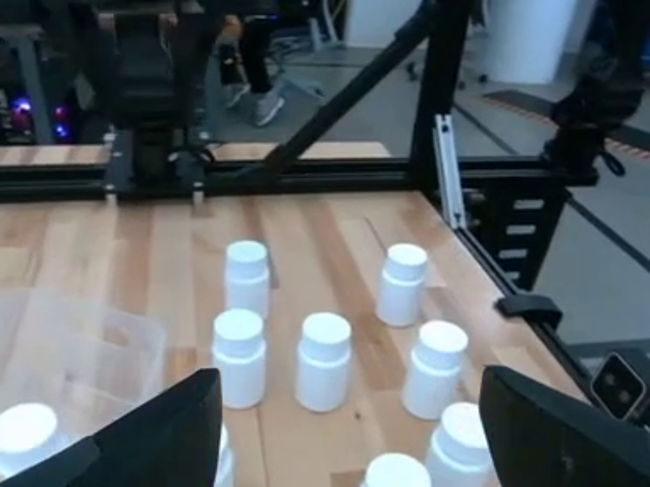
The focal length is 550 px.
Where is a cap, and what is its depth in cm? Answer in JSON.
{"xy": [325, 331], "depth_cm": 40.0}
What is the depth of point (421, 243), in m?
0.665
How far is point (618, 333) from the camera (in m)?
1.969
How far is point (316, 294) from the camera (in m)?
0.562
